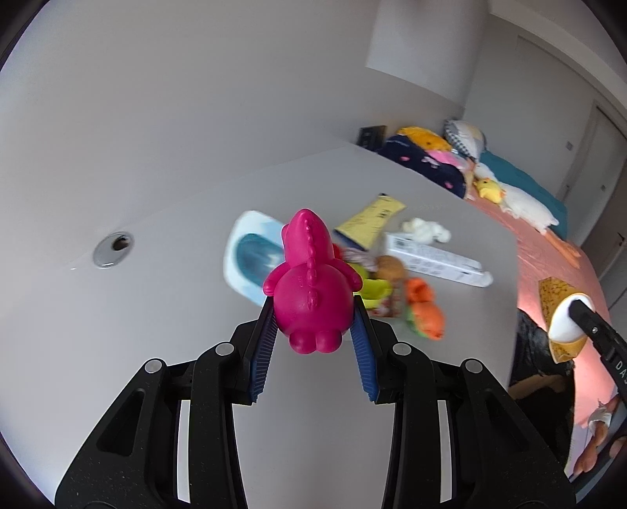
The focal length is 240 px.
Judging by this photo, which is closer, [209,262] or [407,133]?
[209,262]

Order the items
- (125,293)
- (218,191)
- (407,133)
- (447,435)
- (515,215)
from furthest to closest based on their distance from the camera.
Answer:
1. (515,215)
2. (407,133)
3. (218,191)
4. (125,293)
5. (447,435)

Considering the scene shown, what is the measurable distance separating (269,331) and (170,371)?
0.04 m

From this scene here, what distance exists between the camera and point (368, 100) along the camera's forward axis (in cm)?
55.1

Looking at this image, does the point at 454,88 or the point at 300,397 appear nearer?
the point at 300,397

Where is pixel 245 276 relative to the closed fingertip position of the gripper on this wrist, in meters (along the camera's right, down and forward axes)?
(-0.064, -0.011, 0.087)

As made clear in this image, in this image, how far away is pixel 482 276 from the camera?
0.27 m

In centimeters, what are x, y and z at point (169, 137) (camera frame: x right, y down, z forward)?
(-19.0, -14.8, 24.9)

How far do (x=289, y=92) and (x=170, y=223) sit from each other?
0.961 feet

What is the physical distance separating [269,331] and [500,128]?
10.366ft

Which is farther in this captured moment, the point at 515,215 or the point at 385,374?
the point at 515,215

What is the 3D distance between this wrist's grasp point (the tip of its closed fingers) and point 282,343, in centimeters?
8.2

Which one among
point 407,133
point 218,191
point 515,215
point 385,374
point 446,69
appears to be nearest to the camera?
point 385,374

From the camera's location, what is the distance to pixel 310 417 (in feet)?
0.49

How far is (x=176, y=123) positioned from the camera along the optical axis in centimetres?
24.4

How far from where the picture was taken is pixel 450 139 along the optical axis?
1531mm

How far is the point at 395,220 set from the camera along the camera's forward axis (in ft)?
1.17

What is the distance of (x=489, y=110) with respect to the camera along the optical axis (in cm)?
187.3

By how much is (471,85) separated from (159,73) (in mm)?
3062

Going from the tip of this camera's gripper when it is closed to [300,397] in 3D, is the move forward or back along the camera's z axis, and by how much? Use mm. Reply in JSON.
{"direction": "forward", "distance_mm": 31}

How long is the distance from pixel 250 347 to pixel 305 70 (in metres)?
0.45

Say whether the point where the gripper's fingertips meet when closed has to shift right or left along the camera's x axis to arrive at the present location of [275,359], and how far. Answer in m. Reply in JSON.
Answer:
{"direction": "left", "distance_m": 0.032}

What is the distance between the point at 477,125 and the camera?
6.781 feet

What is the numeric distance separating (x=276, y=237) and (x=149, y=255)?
16.3 centimetres

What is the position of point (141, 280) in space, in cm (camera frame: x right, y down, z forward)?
(-18.5, 3.1, 20.8)

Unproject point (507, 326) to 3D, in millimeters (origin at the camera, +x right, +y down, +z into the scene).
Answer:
(258, 101, 236)

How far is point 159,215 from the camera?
0.936 ft
